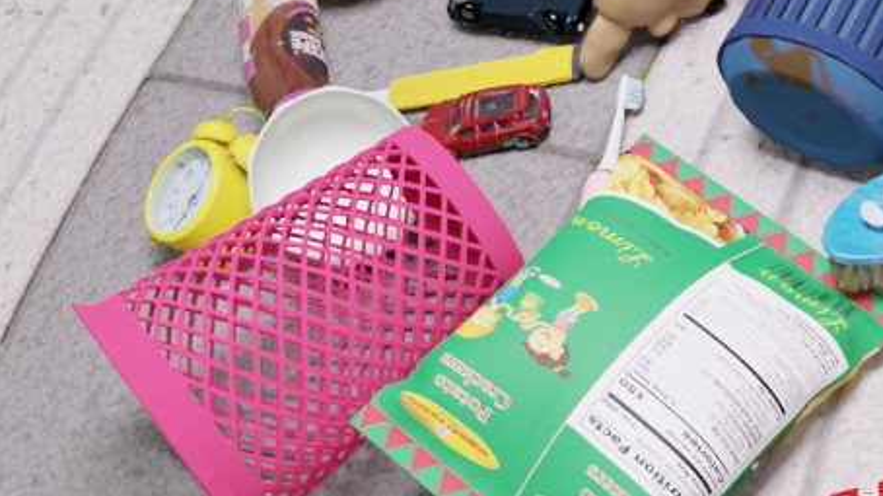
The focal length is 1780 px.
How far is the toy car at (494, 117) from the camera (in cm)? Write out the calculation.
Edge pixels: (419, 127), (551, 108)
Actual size ≈ 8.9 cm
Size in pixels = sqrt((551 - 419)^2 + (127 - 108)^2) = 133 px
Distance from the camera = focal length * actual size / size in pixels = 1780 * 8.9 / 133 = 119.1 cm
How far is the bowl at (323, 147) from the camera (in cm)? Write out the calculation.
Edge pixels: (333, 85), (333, 261)
Actual size ≈ 11.6 cm
Size in pixels = 261 - 85 = 176 px
Distance from the camera = focal length * actual size / size in pixels = 1780 * 11.6 / 176 = 117.3 cm
